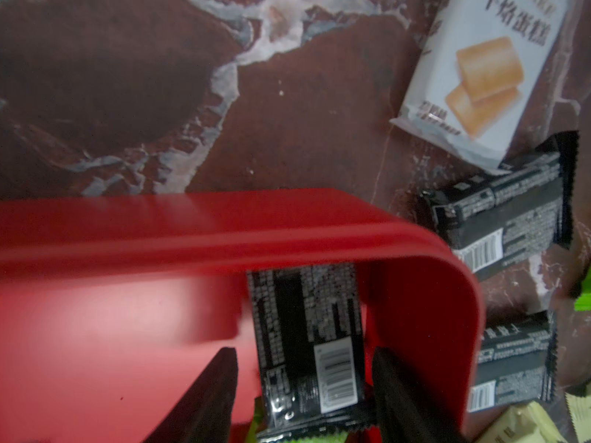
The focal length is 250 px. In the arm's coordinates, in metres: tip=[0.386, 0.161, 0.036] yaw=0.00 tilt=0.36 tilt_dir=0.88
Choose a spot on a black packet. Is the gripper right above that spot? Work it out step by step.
Black packet: at (302, 306)
Going straight down, the gripper lands at: (305, 359)
Offset right in the picture ≈ -0.002 m
Offset up in the picture ≈ 0.022 m
Picture right, in the arm's axes = (cos(yaw), sin(yaw)) = (cos(0.00), sin(0.00)) = (1.000, 0.000)
Picture up, in the arm's axes = (-sin(yaw), cos(yaw)) = (0.000, 1.000)
Move = offset right × picture right + offset up × picture up = -0.002 × (1.000, 0.000) + 0.022 × (0.000, 1.000) = (-0.002, 0.022) m
Target = tip + move = (0.386, 0.161) + (-0.002, 0.022) = (0.384, 0.183) m
Length of the move = √((-0.002)² + 0.022²) = 0.022 m
Lined up (within 0.02 m)? 0.022 ≥ 0.02, so no
